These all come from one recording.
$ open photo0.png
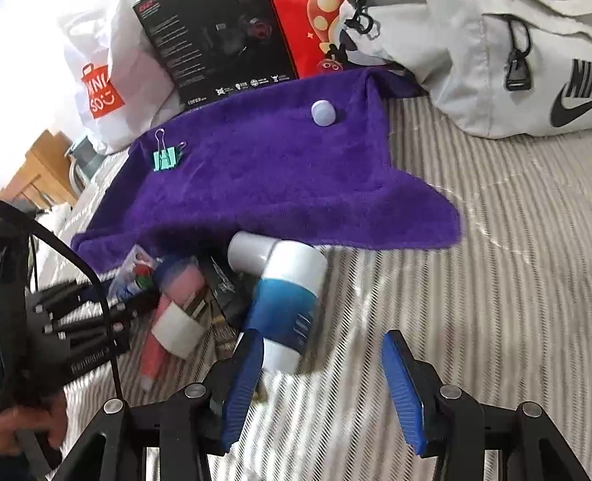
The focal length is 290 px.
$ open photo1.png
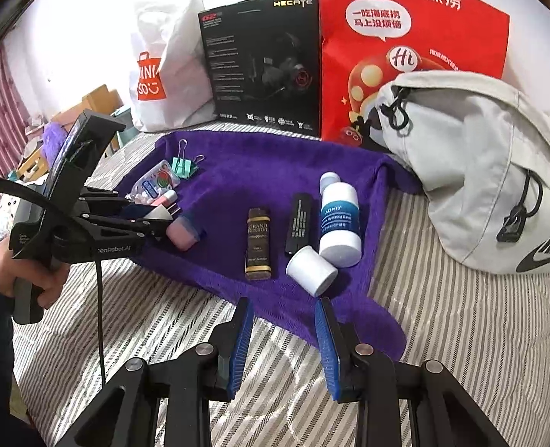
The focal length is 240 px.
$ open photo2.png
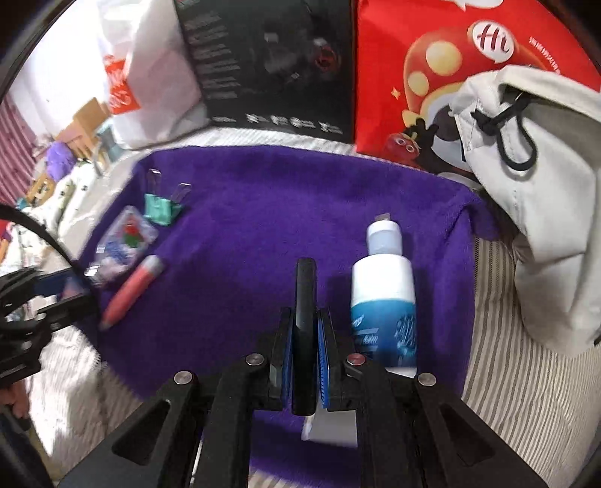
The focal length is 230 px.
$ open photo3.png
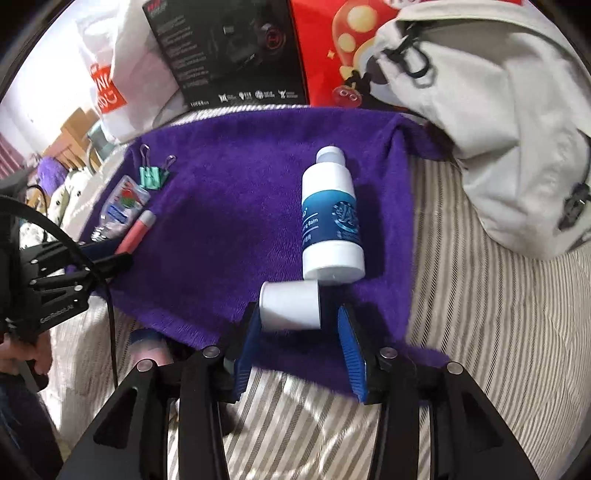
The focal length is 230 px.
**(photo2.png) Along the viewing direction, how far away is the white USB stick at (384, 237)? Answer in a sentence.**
It's 0.14m away.

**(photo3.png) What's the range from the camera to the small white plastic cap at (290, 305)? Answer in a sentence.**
That's 0.12m.

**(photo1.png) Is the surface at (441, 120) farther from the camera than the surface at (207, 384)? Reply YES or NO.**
YES.

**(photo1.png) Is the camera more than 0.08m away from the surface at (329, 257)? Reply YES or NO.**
YES.

